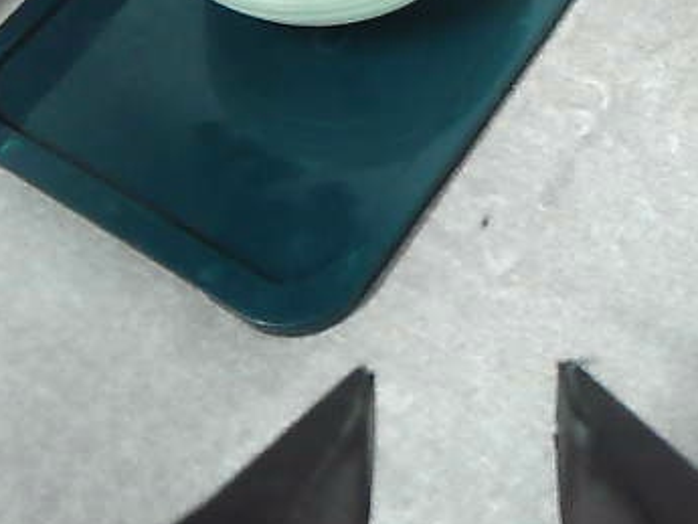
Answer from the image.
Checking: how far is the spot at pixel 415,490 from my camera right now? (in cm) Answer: I'd estimate 25 centimeters.
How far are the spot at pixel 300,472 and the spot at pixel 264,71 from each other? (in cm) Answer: The distance is about 23 centimeters.
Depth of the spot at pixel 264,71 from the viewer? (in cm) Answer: About 31 centimeters from the camera.
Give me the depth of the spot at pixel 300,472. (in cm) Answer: 10 centimeters.
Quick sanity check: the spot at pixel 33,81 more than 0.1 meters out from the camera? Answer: yes
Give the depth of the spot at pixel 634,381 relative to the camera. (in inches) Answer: Depth: 10 inches.
